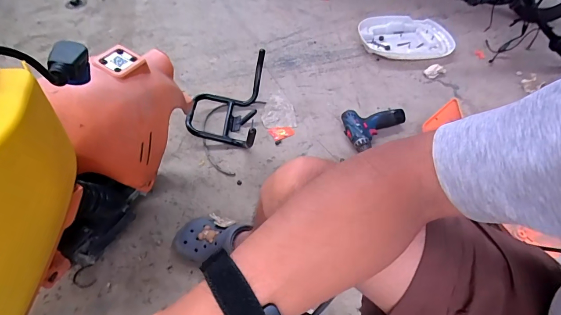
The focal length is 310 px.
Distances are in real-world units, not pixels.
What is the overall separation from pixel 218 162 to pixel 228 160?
2.6 centimetres

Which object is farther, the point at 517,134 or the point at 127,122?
the point at 127,122

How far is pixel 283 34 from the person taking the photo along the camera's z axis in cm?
130.5

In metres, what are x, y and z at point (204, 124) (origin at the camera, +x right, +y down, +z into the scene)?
(-0.230, -0.099, 0.947)

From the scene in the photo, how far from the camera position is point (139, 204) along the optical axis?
0.768m

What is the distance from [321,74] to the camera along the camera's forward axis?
1159 millimetres

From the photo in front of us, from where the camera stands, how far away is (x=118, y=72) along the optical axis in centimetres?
47.6

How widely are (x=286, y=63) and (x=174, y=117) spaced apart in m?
0.480

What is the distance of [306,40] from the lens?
128.4cm

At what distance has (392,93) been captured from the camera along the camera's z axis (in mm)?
1100

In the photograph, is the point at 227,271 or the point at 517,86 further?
the point at 517,86

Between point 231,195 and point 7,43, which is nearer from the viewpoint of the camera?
point 231,195

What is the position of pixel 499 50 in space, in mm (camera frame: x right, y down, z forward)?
(881, -429, 1258)

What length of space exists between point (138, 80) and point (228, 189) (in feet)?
1.269

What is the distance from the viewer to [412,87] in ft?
3.730

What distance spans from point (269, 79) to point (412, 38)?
0.678m

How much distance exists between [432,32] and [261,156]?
1003 millimetres

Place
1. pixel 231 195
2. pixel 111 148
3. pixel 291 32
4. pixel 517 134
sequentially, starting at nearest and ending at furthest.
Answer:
pixel 517 134
pixel 111 148
pixel 231 195
pixel 291 32

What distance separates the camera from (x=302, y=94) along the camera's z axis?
102.7cm

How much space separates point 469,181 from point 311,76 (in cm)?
99.8

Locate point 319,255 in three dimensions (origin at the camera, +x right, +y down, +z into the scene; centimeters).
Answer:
(2.4, 6.2, 19.7)

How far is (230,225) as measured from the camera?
67.5 centimetres

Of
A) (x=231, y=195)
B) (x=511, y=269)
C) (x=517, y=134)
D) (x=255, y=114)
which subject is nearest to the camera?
(x=517, y=134)
